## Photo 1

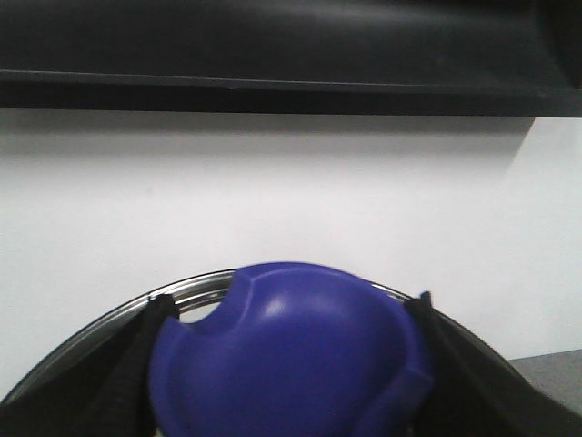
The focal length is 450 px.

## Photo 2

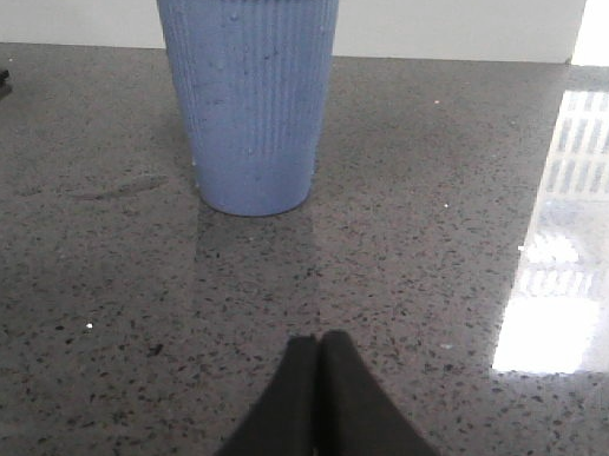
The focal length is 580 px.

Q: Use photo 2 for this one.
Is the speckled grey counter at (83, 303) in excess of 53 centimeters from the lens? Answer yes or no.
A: no
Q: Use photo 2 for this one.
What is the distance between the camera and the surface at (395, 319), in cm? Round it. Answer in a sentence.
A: It's about 22 centimeters away.
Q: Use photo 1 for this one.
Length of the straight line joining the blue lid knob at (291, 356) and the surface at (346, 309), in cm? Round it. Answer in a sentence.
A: My estimate is 2 centimeters.
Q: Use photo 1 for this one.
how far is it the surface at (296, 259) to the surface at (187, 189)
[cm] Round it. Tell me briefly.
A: Estimated: 12 centimeters.
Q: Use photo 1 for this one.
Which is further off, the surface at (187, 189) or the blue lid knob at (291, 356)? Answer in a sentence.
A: The surface at (187, 189) is further.
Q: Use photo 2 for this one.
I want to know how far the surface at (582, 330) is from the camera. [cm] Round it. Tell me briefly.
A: 21 centimeters or so.
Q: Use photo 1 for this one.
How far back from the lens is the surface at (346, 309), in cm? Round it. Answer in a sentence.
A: I'd estimate 11 centimeters.
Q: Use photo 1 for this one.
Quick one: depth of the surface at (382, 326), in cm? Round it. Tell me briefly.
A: Approximately 11 centimeters.
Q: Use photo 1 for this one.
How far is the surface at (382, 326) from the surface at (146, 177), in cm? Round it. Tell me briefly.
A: 29 centimeters
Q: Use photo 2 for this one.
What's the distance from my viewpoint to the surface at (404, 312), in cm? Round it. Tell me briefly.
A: About 22 centimeters from the camera.
